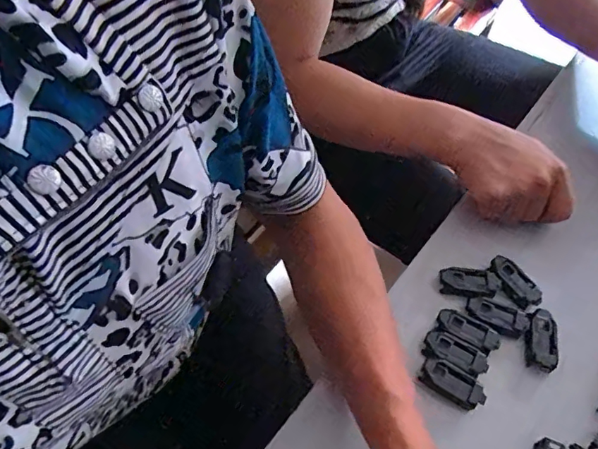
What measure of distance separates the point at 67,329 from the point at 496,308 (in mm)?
314

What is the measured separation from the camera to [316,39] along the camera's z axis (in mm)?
460

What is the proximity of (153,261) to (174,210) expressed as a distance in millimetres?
29

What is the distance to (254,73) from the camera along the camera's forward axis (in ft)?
0.881

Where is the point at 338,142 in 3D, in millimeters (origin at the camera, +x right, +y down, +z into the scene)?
(39, -81, 474)

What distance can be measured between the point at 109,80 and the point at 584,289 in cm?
41.8

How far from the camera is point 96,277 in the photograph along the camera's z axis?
23.7 centimetres

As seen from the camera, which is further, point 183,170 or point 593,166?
point 593,166

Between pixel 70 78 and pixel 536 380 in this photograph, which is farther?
pixel 536 380

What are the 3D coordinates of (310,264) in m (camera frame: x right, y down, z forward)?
(0.008, 0.028, 0.341)

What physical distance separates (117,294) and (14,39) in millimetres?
125

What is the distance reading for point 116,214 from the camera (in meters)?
0.231

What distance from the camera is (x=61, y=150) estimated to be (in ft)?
0.639

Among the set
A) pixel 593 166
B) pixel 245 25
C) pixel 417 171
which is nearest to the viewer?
pixel 245 25

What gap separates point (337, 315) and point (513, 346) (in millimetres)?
157

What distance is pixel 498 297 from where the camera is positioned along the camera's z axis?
0.395 m

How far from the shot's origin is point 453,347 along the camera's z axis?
0.371 meters

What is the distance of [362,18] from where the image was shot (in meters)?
0.623

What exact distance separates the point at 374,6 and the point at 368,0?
0.036m

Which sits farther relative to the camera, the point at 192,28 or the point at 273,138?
the point at 273,138

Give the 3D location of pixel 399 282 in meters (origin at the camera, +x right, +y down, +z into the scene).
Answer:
(0.088, 0.050, 0.416)

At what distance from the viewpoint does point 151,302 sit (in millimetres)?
261

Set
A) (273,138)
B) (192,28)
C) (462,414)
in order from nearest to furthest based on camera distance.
1. (192,28)
2. (273,138)
3. (462,414)
